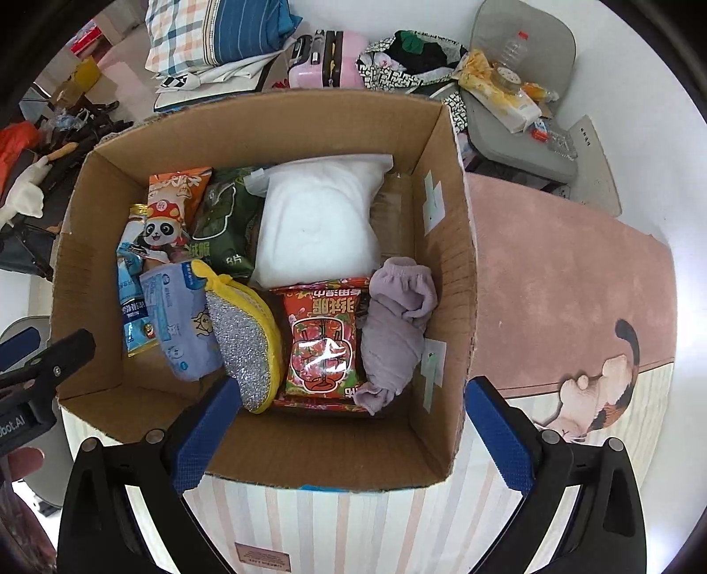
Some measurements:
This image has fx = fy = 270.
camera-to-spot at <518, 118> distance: 0.516 metres
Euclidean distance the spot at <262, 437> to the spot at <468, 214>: 0.202 metres
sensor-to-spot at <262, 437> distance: 0.176 metres
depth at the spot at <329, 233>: 0.181 metres
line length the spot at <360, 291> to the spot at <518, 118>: 0.737 metres
